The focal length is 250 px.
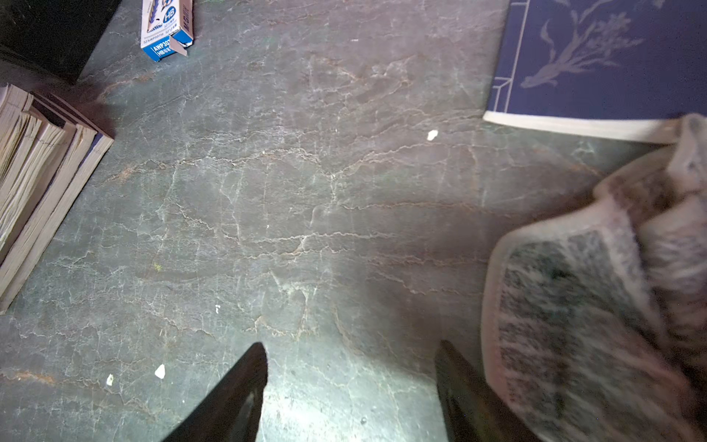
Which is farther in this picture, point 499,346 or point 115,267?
point 115,267

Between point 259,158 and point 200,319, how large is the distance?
0.386 ft

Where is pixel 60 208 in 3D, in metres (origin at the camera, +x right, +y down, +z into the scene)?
(-0.275, -0.008, 0.236)

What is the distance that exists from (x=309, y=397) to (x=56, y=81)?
0.45 m

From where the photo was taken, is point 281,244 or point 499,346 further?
point 281,244

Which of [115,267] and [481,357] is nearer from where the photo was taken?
[481,357]

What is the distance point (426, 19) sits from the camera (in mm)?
179

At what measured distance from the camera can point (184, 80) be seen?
0.24 m

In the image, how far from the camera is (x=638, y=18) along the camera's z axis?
12.6cm

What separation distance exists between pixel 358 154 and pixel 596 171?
13.2 centimetres

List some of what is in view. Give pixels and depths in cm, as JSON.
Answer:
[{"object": "grey-white cloth", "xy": [581, 306], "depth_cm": 11.4}, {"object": "dark blue book", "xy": [597, 57], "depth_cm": 13.0}, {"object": "pencil box", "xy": [166, 27], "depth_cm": 24.0}]

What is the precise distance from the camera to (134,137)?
0.790 feet

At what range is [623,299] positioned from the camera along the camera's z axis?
0.305 feet

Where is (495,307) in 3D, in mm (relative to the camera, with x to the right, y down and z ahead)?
(77, 43, 130)

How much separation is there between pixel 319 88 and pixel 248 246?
0.12 m

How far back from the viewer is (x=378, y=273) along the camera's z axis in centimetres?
15.0

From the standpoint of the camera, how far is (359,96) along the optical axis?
0.18 m

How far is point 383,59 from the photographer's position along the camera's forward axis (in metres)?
0.18
